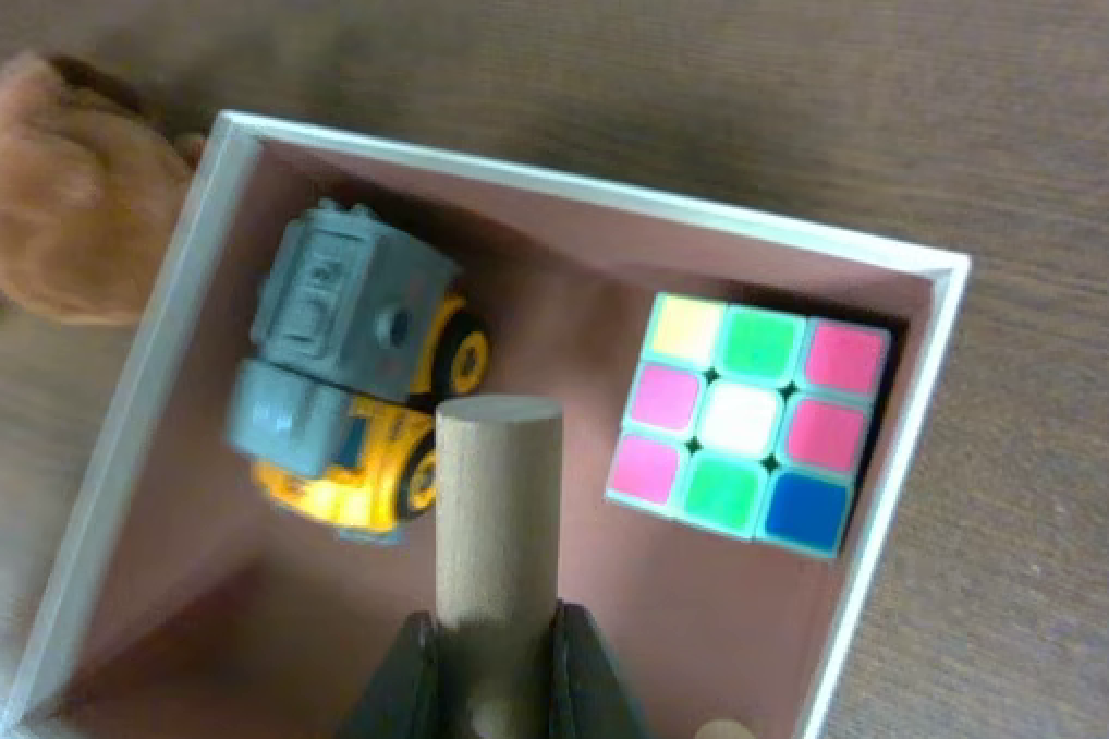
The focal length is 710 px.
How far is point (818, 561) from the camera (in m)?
0.219
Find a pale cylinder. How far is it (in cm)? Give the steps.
Location: (495, 428)
Edge pixels: (436, 589), (554, 589)
Size in pixels = 554 - 436 = 118 px
True size: about 1.5 cm
Depth = focal length * true size / size in pixels = 710 * 1.5 / 118 = 9.0 cm
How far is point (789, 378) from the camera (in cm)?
17.5
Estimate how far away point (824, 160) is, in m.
0.237
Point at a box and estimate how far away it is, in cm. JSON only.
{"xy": [221, 618], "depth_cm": 27.5}
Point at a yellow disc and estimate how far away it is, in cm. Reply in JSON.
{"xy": [471, 356], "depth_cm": 25.0}
